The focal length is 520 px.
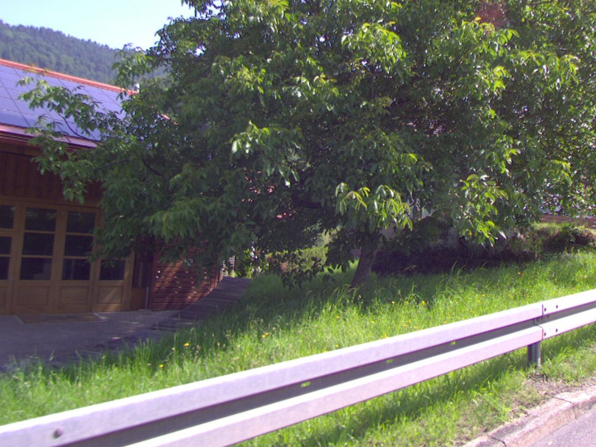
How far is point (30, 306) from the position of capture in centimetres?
1670

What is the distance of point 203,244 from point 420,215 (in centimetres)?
404

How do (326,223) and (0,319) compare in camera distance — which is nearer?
(326,223)

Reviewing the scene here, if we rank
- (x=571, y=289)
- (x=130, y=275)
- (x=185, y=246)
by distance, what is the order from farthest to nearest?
(x=130, y=275), (x=185, y=246), (x=571, y=289)

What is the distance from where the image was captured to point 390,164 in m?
6.76

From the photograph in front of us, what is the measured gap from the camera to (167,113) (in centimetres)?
1050

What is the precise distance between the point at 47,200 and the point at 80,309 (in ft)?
12.1

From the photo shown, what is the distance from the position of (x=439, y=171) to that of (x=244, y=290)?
9.85 m

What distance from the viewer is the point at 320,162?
7562 millimetres

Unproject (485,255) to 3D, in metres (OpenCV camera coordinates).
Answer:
(5.72, 0.93, 15.71)

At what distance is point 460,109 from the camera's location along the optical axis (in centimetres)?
867

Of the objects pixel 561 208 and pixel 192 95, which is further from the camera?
pixel 561 208

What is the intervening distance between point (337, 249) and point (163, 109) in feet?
13.9

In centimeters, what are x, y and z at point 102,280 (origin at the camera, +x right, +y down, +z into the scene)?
(-832, 233, 2236)

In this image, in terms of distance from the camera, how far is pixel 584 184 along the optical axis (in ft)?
35.0

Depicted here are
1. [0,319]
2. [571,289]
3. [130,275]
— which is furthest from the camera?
[130,275]

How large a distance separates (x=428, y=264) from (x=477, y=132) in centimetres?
934

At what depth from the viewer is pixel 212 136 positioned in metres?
8.90

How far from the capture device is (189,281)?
1997 centimetres

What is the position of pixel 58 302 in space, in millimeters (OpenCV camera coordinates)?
(-7856, 2483, 17197)

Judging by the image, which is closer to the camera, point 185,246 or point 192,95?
point 192,95

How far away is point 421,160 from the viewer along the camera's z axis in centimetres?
807

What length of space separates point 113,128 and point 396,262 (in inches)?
427
